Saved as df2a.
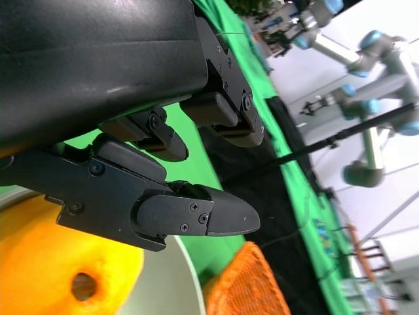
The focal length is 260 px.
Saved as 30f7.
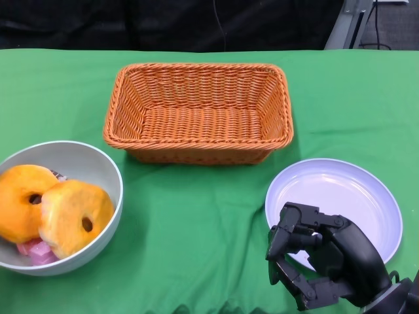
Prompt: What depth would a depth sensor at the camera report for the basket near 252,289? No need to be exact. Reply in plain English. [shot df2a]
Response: The camera's distance to the basket near 252,289 comes out to 40 cm.

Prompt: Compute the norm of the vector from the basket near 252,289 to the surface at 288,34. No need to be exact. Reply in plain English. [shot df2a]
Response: The real-world distance between the basket near 252,289 and the surface at 288,34 is approximately 90 cm.

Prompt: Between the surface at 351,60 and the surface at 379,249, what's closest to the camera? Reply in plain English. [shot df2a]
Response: Comparing how far the surface at 351,60 and the surface at 379,249 are from the camera, the nearer is the surface at 379,249.

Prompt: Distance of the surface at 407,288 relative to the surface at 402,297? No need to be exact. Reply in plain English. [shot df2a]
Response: The actual distance between the surface at 402,297 and the surface at 407,288 is close to 5 cm.

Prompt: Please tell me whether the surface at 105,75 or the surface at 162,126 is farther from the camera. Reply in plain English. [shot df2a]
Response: Ranking the surface at 105,75 and the surface at 162,126 by depth, the farther comes out as the surface at 162,126.

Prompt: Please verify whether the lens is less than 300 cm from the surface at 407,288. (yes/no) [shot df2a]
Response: yes

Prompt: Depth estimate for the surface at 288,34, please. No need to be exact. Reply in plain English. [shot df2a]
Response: Seen from the camera, the surface at 288,34 lies at a depth of 96 cm.

